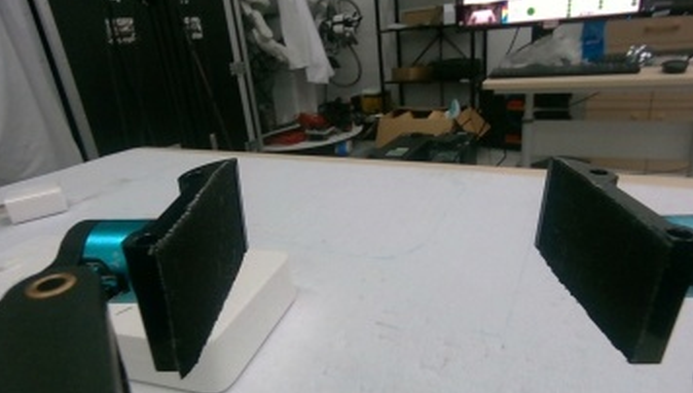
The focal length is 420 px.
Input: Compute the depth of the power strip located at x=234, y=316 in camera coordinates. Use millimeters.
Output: About 200 millimeters
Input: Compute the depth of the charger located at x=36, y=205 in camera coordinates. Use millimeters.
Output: About 450 millimeters
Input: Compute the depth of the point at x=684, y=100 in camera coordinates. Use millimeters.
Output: About 1774 millimeters
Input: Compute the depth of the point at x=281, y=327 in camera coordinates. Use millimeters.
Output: About 236 millimeters
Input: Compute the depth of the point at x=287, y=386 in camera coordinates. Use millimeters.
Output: About 195 millimeters
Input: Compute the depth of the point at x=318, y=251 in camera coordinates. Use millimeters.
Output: About 315 millimeters
